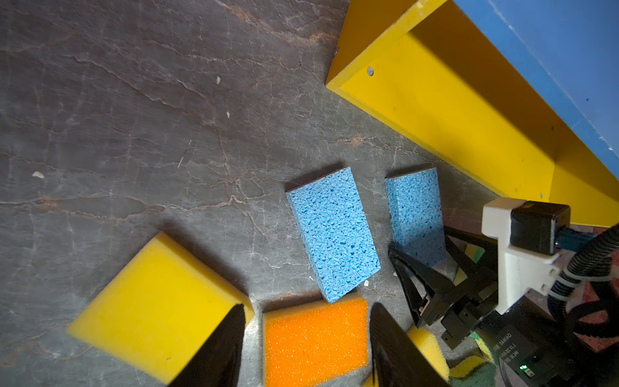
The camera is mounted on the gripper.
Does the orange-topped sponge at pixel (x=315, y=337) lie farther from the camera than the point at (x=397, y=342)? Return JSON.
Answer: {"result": true}
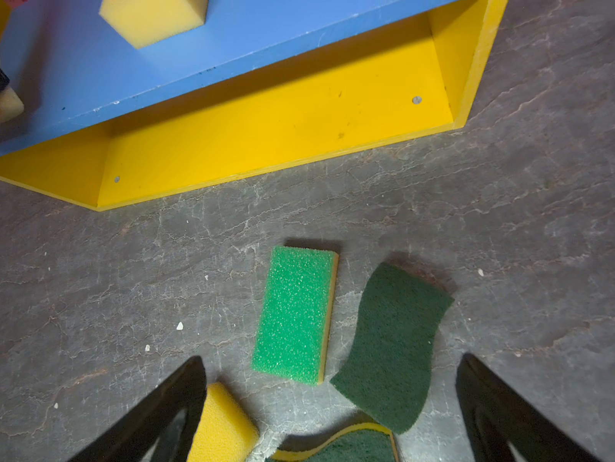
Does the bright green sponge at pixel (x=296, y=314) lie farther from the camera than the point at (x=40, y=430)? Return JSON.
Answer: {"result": false}
